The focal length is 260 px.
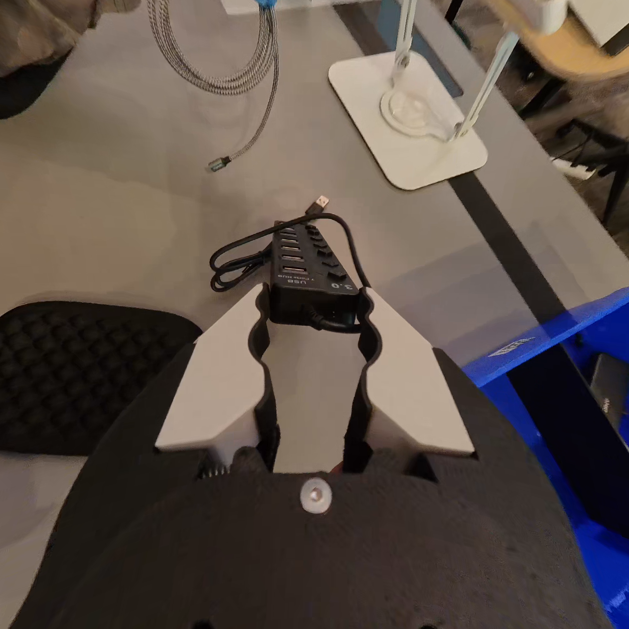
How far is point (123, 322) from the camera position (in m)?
0.240

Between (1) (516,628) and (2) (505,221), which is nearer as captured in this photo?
(1) (516,628)

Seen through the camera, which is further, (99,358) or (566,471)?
(566,471)

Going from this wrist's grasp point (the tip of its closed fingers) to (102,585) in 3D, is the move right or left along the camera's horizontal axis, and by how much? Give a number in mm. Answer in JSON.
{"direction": "left", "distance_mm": 32}

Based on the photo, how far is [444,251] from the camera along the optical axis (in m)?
0.329

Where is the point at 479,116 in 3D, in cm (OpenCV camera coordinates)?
(25.1, -30.0, 40.0)

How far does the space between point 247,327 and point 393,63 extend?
0.506m

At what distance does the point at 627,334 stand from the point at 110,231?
56.9 centimetres

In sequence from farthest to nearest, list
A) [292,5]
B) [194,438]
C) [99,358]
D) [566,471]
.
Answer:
[292,5], [566,471], [99,358], [194,438]

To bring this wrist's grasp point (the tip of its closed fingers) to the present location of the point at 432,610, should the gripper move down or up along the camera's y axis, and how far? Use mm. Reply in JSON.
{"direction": "down", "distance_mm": 57}

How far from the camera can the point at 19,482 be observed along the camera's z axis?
0.701 ft

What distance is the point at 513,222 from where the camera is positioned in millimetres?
356

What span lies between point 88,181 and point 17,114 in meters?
0.118

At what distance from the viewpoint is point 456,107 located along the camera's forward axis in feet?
1.286

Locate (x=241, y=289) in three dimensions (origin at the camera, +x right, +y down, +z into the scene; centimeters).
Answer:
(-7.8, -2.6, 28.2)

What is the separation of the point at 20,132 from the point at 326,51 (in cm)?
40.3

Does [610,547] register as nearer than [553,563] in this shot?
No

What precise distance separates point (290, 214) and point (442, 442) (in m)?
0.297

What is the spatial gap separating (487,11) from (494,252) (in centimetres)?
251.2

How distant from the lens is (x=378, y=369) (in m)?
0.083

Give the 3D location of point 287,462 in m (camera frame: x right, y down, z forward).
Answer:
(-0.025, 0.138, 0.245)

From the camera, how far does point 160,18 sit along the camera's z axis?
154 millimetres

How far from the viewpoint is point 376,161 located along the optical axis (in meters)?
0.349

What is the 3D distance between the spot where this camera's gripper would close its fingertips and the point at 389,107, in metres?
0.363

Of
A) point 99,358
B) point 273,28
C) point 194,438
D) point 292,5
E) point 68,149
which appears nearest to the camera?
point 194,438

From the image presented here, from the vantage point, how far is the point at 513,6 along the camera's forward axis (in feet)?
0.672

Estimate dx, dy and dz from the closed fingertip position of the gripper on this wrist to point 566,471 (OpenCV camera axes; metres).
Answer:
(0.257, 0.175, 0.117)
